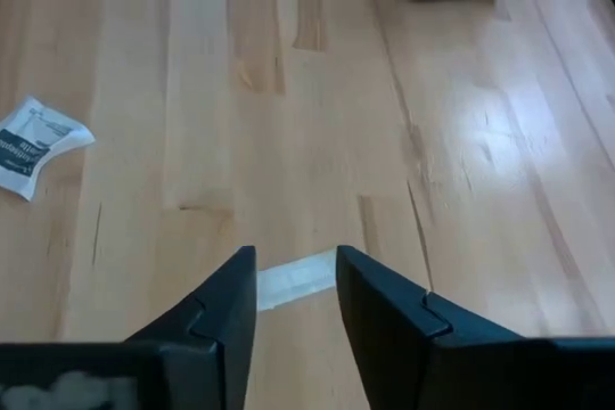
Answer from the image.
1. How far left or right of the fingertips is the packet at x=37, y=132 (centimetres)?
Around 14.8 centimetres to the left.
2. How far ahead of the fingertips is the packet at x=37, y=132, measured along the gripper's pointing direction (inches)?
4.8 inches in the pointing direction.
